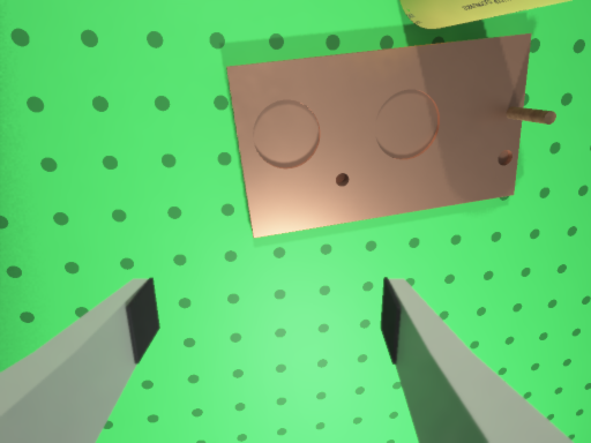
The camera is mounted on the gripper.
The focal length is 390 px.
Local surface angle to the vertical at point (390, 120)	90 deg
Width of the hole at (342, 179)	1 cm
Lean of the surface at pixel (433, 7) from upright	0 deg
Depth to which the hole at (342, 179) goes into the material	1 cm
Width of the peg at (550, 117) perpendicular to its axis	1 cm
